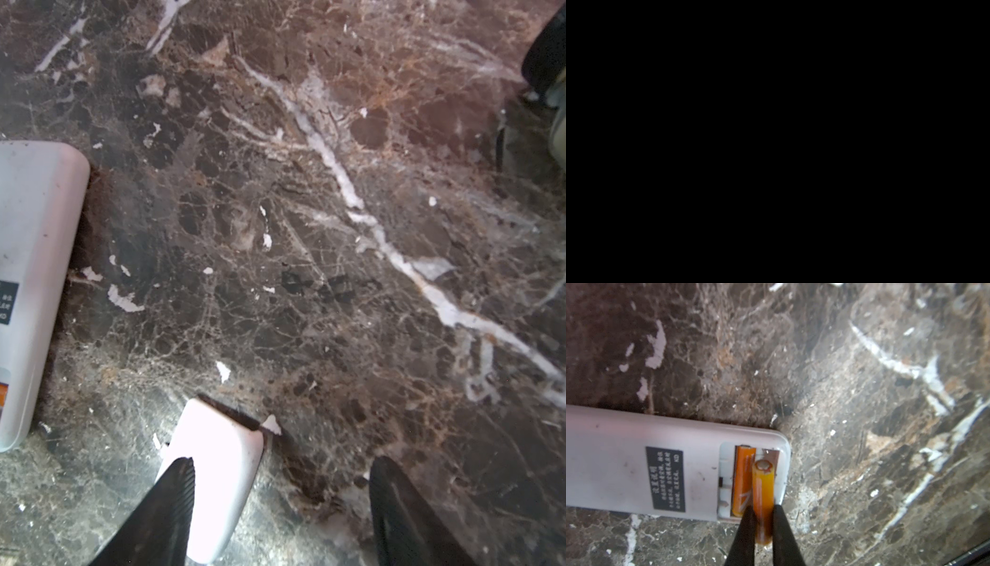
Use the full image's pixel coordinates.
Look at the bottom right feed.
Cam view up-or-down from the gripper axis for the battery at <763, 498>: up
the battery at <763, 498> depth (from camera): 82 millimeters
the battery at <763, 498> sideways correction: right by 1 millimeter
